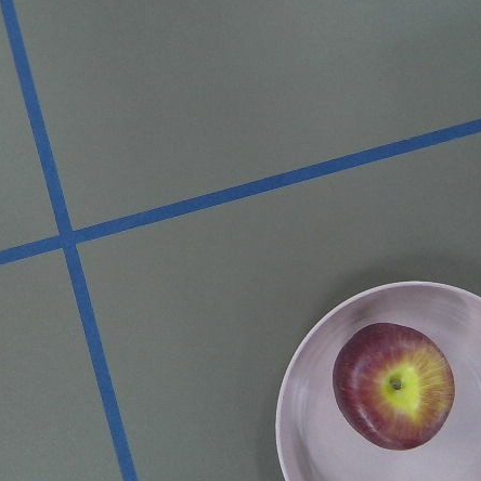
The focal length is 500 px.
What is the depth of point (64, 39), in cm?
38.9
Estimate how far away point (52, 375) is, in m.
0.37
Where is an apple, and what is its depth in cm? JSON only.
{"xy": [394, 389], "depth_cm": 30.9}
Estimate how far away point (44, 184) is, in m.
0.38
